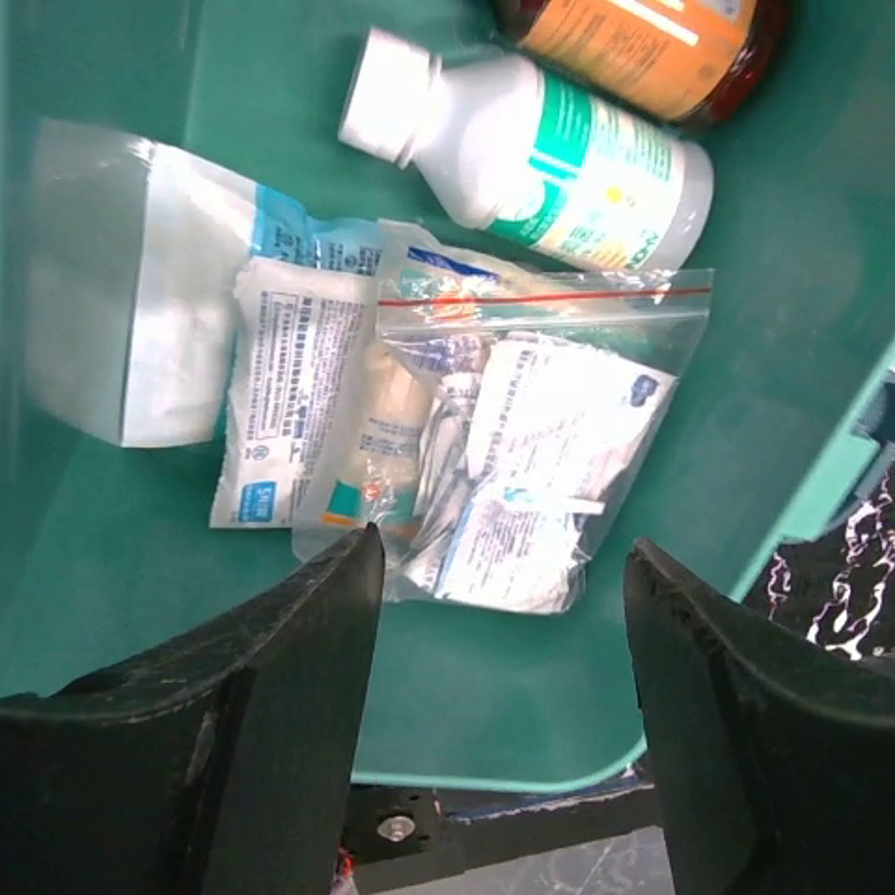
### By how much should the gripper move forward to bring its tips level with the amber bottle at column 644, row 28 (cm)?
10.7 centimetres ahead.

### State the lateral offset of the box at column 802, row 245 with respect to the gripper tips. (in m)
Should be 0.069 metres to the right.

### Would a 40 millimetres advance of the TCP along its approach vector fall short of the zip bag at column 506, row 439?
Yes.

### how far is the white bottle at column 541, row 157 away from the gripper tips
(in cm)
I estimate 10.0 centimetres.

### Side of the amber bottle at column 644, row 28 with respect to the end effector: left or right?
The answer is right.

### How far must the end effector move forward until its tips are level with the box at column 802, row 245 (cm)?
It's 6.4 centimetres.

